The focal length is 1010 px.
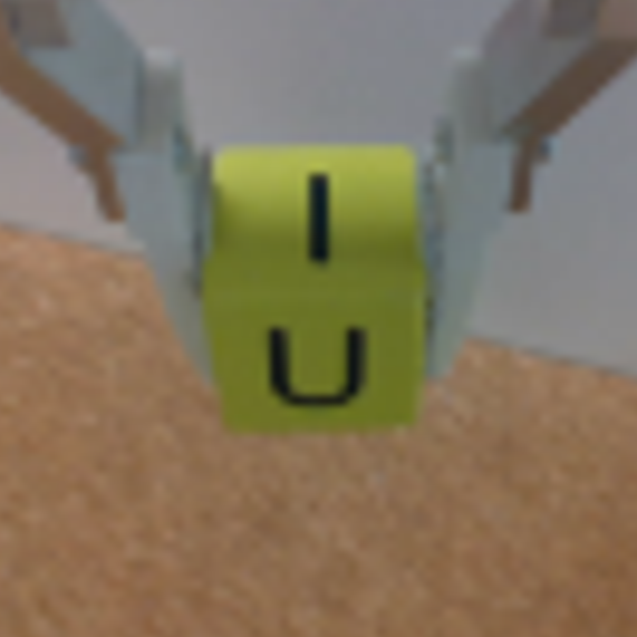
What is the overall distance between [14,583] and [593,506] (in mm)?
201

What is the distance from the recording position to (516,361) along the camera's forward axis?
0.419 metres

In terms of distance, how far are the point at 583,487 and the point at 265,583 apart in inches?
4.98

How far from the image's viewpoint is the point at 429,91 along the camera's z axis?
0.377 metres

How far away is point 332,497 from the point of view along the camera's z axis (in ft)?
1.180

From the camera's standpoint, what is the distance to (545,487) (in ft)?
1.229

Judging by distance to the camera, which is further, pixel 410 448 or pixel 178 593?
pixel 410 448

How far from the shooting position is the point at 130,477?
0.354m

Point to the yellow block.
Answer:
(323, 284)

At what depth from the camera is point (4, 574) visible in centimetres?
32.2

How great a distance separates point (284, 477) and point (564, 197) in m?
0.154

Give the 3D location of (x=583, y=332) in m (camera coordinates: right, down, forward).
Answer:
(0.111, 0.006, 0.421)

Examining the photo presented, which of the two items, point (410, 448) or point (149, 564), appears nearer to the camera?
point (149, 564)

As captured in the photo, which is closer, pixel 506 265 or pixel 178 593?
pixel 178 593

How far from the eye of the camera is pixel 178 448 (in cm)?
36.5

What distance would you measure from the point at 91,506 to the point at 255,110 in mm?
158

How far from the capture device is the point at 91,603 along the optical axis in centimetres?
31.9

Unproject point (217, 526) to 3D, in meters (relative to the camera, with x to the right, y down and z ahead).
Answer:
(-0.034, 0.070, 0.345)
